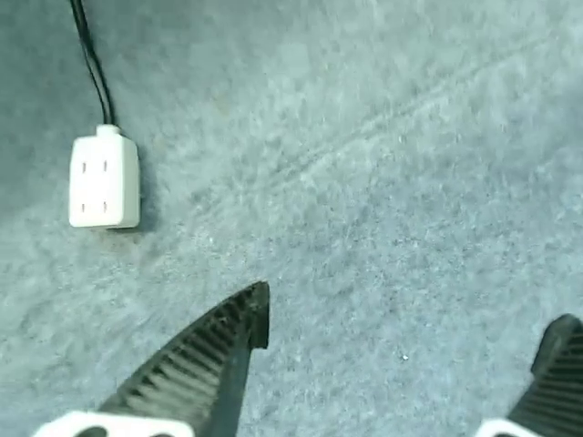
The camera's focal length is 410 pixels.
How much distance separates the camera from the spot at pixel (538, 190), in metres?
The depth is 0.216 m.
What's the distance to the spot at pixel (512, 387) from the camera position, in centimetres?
The camera is 22.2 cm from the spot at pixel (512, 387).
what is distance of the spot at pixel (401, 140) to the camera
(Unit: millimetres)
It's about 223 mm away.
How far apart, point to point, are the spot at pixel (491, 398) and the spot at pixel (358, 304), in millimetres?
Around 87 mm.
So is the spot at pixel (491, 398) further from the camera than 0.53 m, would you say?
no
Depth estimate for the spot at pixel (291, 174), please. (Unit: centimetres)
About 23.1 cm from the camera.
